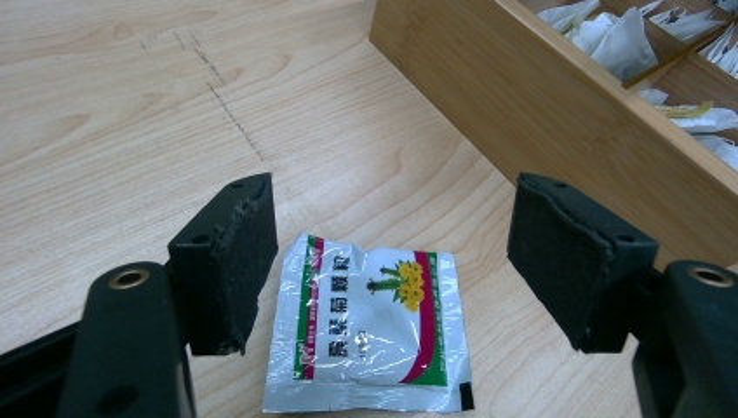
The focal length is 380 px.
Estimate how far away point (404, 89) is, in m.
0.24
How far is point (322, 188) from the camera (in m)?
0.19
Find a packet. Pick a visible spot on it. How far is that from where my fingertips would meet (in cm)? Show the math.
Where the fingertips would meet: pixel (401, 234), depth ≈ 11.4 cm
Packet: pixel (369, 352), depth ≈ 14.6 cm
Ahead = object depth − fingertip depth = 14.6 − 11.4 = 3.2 cm
Right of the fingertips ≈ -0.9 cm
Down from the fingertips ≈ 4.8 cm
Total distance = √(ahead² + right² + down²) = √(3.2² + (-0.9)² + 4.8²) = 5.8 cm
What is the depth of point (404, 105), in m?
0.24
